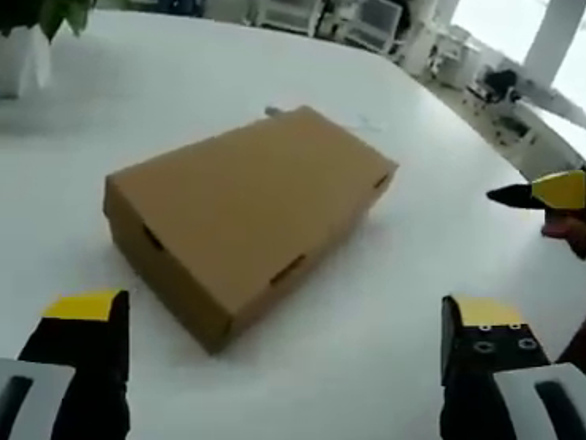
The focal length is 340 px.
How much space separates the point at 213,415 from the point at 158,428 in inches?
1.80

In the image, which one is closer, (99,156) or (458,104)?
(99,156)

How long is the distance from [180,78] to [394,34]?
2.893 metres

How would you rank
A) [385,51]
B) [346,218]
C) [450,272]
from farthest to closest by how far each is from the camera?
[385,51], [450,272], [346,218]

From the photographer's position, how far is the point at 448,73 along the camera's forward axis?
4.279m

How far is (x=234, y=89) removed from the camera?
0.612 meters

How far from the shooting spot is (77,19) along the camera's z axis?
0.342m

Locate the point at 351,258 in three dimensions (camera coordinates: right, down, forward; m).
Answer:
(0.070, 0.047, 0.400)

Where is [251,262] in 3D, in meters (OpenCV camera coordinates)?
(-0.029, 0.031, 0.240)

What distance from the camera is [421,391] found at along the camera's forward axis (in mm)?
295

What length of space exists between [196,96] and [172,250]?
416 millimetres

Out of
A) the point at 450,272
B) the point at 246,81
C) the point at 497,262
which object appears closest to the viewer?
the point at 450,272

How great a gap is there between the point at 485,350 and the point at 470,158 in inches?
31.12

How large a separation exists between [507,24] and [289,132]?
5.702 meters

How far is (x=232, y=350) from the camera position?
0.917ft

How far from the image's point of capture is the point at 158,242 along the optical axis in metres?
0.229

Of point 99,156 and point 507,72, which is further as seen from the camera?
point 507,72

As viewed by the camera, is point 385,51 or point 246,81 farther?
point 385,51

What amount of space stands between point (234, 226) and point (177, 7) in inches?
111.46

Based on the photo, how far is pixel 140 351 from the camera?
0.248m

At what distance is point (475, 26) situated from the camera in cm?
433.6

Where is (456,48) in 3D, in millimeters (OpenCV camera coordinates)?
(2423, -2357, 3997)

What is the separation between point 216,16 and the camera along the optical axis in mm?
2764
